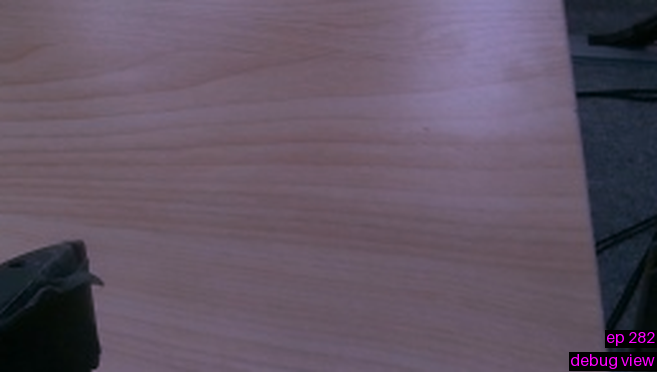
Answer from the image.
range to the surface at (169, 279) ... 5.5 inches
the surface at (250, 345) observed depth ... 5.0 inches
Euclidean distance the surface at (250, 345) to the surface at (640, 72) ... 50.5 inches
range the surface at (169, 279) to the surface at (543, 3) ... 6.8 inches
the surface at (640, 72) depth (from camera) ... 46.7 inches
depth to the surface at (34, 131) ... 7.3 inches
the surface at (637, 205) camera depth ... 37.4 inches
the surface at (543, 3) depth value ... 8.6 inches
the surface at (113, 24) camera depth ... 9.0 inches
